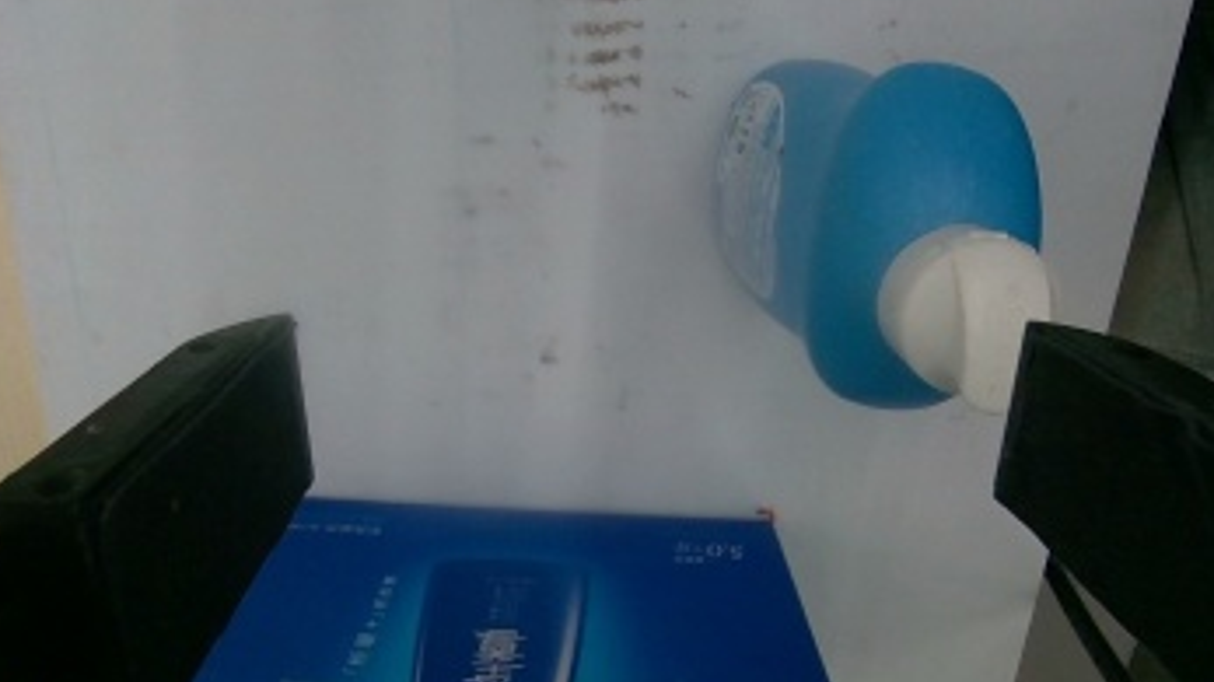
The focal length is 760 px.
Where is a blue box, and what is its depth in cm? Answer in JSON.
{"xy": [432, 610], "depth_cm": 30.4}
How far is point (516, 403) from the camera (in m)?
0.36
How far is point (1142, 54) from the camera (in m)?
0.31
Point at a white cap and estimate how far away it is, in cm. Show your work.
Position in the image: (963, 295)
Opposite edges: (929, 382), (995, 231)
Size in pixels = √((995 − 929)² + (382 − 231)²) = 165 px
True size ≈ 3.2 cm
Distance = focal length × true size ÷ size in pixels = 760 × 3.2 ÷ 165 = 14.7 cm
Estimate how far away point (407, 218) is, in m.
0.34
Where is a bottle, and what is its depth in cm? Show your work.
Position in the image: (876, 176)
Opposite edges: (877, 404), (886, 75)
Size in pixels = √((886 − 877)² + (404 − 75)²) = 329 px
True size ≈ 7.7 cm
Distance = focal length × true size ÷ size in pixels = 760 × 7.7 ÷ 329 = 17.8 cm
